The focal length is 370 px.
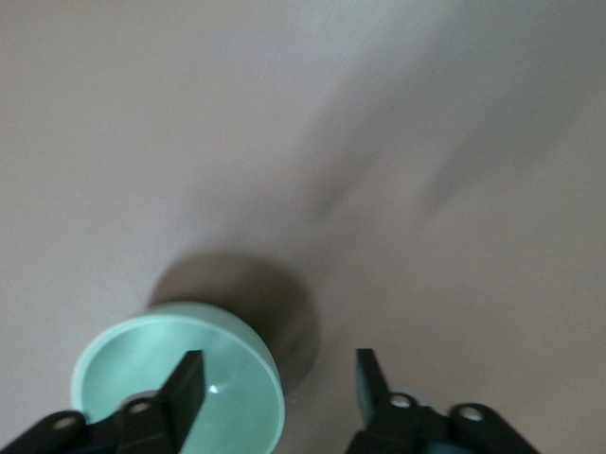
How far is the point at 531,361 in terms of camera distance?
0.886 feet

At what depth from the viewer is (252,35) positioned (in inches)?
8.40

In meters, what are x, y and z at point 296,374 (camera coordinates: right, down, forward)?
(-0.007, 0.113, 0.284)

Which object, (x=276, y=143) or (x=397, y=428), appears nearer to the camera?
(x=397, y=428)

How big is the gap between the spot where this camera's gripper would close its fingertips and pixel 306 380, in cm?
13.6

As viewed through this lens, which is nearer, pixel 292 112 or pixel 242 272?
pixel 292 112

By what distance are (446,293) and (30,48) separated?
1.014 ft

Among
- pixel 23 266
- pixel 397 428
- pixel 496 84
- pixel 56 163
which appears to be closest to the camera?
pixel 397 428

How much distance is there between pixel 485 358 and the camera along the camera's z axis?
271 mm

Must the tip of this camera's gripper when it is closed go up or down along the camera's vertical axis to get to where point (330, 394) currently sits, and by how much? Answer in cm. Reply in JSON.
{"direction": "down", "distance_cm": 7.2}

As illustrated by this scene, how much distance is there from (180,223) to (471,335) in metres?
0.223

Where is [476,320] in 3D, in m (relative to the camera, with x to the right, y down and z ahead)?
(0.124, 0.066, 0.263)

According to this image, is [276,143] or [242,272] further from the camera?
[242,272]

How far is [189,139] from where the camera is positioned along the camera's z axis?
23.2 cm

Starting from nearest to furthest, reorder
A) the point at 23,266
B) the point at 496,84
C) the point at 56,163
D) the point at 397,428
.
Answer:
the point at 397,428, the point at 496,84, the point at 56,163, the point at 23,266

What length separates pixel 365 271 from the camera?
25.7 cm

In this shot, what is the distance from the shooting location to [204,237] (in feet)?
0.828

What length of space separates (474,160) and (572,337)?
15.2 centimetres

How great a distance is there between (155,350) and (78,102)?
177 millimetres

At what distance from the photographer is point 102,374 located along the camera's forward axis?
242 mm

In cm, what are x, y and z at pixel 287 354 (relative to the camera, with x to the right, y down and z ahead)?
(-1.4, 9.6, 27.9)

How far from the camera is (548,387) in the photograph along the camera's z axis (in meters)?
0.276

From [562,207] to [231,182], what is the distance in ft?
0.712

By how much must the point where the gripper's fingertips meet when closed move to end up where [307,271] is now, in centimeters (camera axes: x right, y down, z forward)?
(1.2, -2.9, 9.4)

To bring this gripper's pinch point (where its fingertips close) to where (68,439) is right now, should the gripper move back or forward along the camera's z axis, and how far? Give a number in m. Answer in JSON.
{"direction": "back", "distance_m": 0.067}

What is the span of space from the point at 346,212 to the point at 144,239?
140mm

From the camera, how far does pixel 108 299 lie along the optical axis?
268 mm
